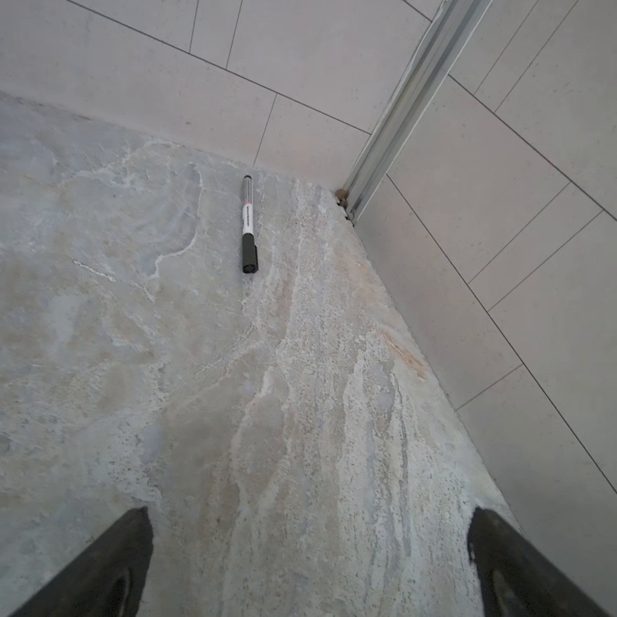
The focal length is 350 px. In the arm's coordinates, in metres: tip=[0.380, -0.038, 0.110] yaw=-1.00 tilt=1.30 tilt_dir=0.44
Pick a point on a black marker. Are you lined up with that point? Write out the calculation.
Black marker: at (249, 225)
Where the gripper would land if lowered vertically: (226, 590)
Error right in the image: about -0.032 m (as if seen from straight overhead; perspective puts the point's pixel right of the landing spot)
Error up in the image: about 0.261 m
Image right, in the arm's axes = (cos(yaw), sin(yaw)) = (cos(-1.00), sin(-1.00)) = (0.540, -0.841)
Image up, in the arm's axes = (-sin(yaw), cos(yaw)) = (0.841, 0.540)
Move = error right * image right + error up * image up = -0.032 * (0.540, -0.841) + 0.261 * (0.841, 0.540) = (0.202, 0.168) m
New position = tip + move = (0.380, -0.038) + (0.202, 0.168) = (0.582, 0.130) m
Length of the move = sqrt(0.202^2 + 0.168^2) = 0.263 m
Lined up (within 0.02 m)? 0.263 >= 0.02, so no
